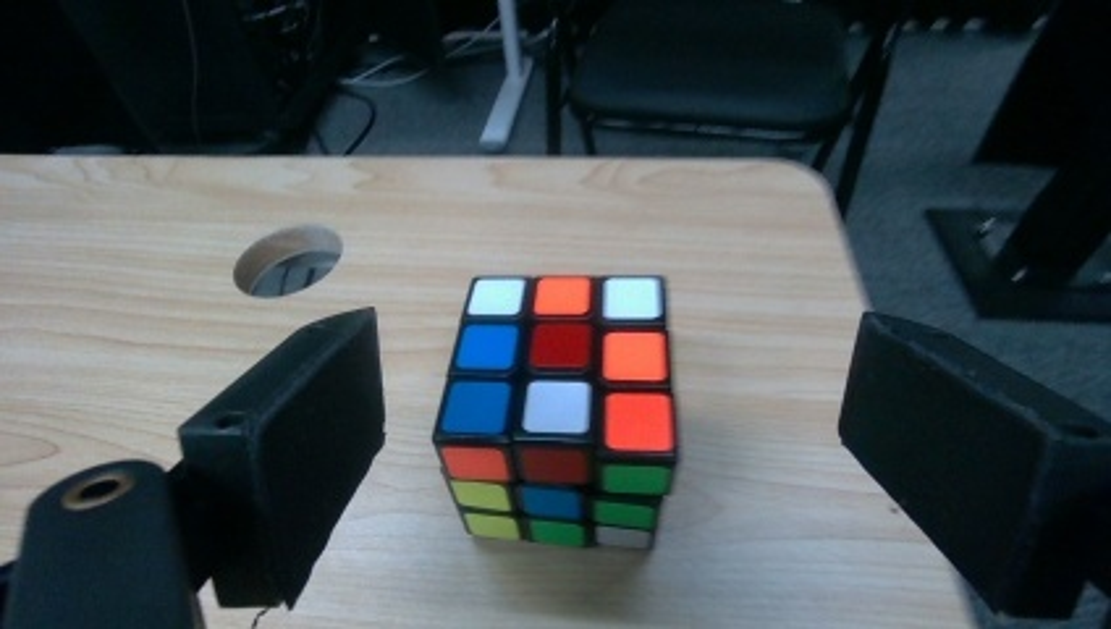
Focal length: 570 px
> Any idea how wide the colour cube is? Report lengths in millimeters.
54 mm
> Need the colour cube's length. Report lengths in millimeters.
76 mm
